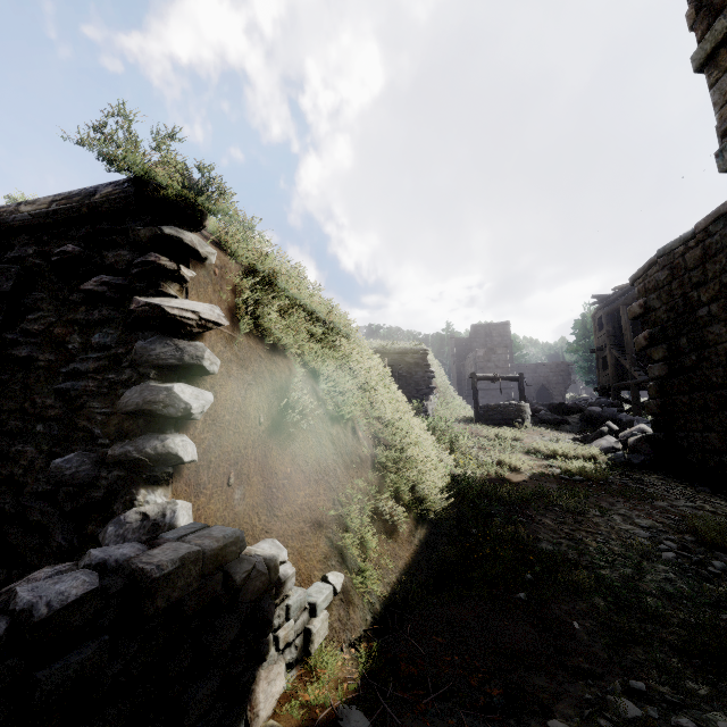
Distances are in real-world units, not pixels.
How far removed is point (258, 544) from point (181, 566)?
0.84 metres

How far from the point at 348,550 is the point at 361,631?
0.51 m

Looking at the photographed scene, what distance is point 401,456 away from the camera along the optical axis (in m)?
3.95

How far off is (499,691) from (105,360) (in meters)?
2.92

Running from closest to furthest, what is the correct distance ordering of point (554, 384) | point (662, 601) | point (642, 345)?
1. point (662, 601)
2. point (642, 345)
3. point (554, 384)

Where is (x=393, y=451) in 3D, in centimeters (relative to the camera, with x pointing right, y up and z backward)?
(33, -95, -394)

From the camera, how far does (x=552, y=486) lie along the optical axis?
661cm

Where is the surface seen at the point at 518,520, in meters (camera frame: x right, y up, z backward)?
(2.13, -2.16, -5.00)

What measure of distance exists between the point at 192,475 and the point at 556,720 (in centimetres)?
226

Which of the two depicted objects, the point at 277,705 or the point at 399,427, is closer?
the point at 277,705

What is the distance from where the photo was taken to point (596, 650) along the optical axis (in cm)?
255

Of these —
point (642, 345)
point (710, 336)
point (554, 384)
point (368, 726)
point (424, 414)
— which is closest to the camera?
point (368, 726)

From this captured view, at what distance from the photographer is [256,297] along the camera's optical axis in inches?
114

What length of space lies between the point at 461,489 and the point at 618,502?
292cm

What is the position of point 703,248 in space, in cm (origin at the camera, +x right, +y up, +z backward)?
(679, 230, -726)

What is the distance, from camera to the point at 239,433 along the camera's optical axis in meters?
2.34

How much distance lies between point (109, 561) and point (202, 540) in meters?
0.31

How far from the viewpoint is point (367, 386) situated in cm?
430

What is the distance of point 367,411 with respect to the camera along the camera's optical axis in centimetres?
415

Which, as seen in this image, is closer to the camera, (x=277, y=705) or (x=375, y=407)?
(x=277, y=705)

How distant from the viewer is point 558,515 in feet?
17.5

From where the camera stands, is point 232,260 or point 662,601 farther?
point 662,601

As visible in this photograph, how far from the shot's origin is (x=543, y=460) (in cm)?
831
